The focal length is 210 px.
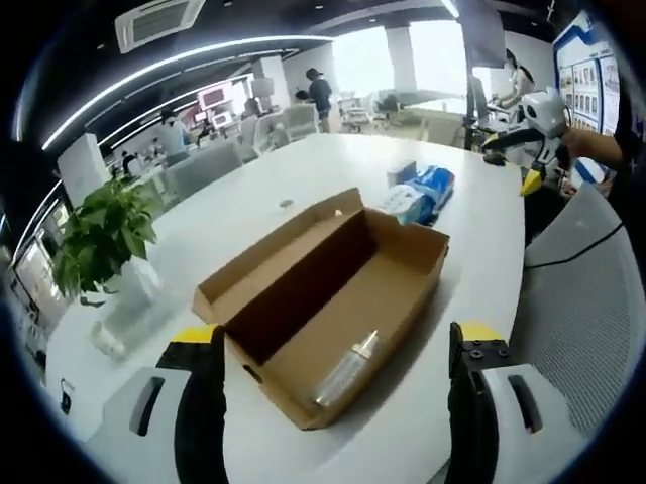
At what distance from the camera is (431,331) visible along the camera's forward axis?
25.5cm

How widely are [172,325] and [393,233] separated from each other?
465 mm

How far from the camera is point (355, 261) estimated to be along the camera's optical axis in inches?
14.70

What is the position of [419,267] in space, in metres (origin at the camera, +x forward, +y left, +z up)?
(0.335, -0.146, -0.056)

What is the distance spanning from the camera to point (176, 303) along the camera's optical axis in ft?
1.19

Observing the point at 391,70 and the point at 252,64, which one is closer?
the point at 391,70

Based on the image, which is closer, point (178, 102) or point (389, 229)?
point (389, 229)

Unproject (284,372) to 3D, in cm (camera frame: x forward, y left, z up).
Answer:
(24.0, 6.5, -18.8)

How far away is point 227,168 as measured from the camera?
1.04 meters

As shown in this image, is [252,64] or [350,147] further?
[252,64]

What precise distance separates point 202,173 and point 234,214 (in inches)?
23.05

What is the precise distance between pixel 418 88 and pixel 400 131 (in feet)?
4.96

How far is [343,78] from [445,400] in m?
6.13

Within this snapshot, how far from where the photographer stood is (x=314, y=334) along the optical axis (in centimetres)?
28.4

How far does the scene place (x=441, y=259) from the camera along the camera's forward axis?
0.26 metres

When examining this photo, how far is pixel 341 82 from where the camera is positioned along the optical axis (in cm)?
462.9

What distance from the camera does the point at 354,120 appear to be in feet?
12.60

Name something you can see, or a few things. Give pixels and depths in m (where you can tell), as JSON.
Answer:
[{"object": "potted plant", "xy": [100, 237]}, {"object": "clear plastic wrapper", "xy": [346, 371]}, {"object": "grey mesh chair", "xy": [575, 303]}, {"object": "brown cardboard shoe box", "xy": [389, 292], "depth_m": 0.319}, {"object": "white table", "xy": [485, 262], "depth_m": 0.319}]
